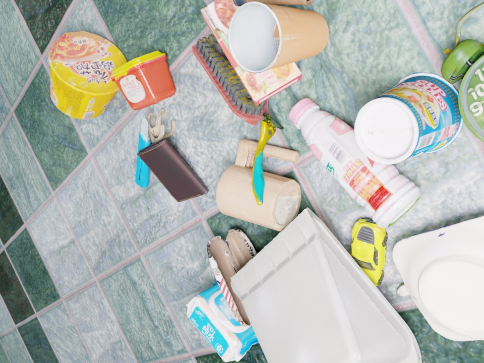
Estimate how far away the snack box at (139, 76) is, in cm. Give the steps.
Edge pixels: (111, 78), (167, 57)
Actual span ≈ 10.2 cm
Apparent span = √((167 - 111)² + (78 - 57)²) = 60 px
Focal length ≈ 460 px
Distance from the camera = focal length × actual span / apparent span = 460 × 10.2 / 60 = 78.2 cm
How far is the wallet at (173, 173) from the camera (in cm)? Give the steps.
Edge pixels: (151, 144), (195, 197)
Actual span ≈ 12.4 cm
Apparent span = √((195 - 151)² + (197 - 144)²) = 69 px
Distance from the camera = focal length × actual span / apparent span = 460 × 12.4 / 69 = 82.7 cm
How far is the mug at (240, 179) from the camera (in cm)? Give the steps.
Edge pixels: (220, 176), (301, 201)
Actual span ≈ 12.8 cm
Apparent span = √((301 - 220)² + (201 - 176)²) = 85 px
Distance from the camera = focal length × actual span / apparent span = 460 × 12.8 / 85 = 69.3 cm
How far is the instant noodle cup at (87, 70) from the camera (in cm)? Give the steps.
Edge pixels: (87, 31), (87, 119)
Actual span ≈ 16.4 cm
Apparent span = 119 - 31 = 88 px
Distance from the camera = focal length × actual span / apparent span = 460 × 16.4 / 88 = 85.7 cm
